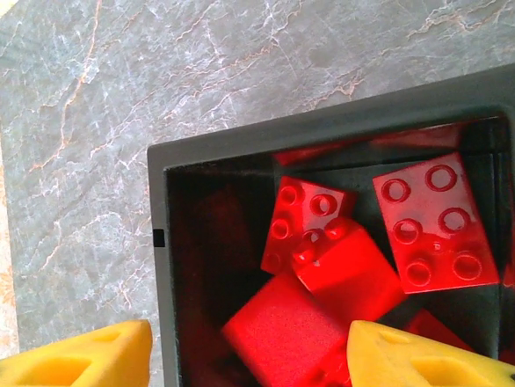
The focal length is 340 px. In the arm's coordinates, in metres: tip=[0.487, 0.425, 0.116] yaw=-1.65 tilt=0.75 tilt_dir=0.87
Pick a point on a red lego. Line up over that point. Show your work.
Red lego: pixel (428, 208)
Where the gripper would land: (325, 296)
Gap right in the picture: about 0.030 m
Gap up in the picture: about 0.034 m
Picture right, in the arm's axes = (cos(yaw), sin(yaw)) = (cos(-1.65), sin(-1.65)) = (-0.079, -0.997)
Picture up, in the arm's axes = (-sin(yaw), cos(yaw)) = (0.997, -0.079)
Move = gap right * picture right + gap up * picture up = 0.030 * (-0.079, -0.997) + 0.034 * (0.997, -0.079) = (0.032, -0.033) m
Goal = tip + move = (0.487, 0.425) + (0.032, -0.033) = (0.519, 0.392) m
Length of the move = sqrt(0.032^2 + (-0.033)^2) = 0.046 m
Already lined up (within 0.02 m)? 0.046 >= 0.02, so no
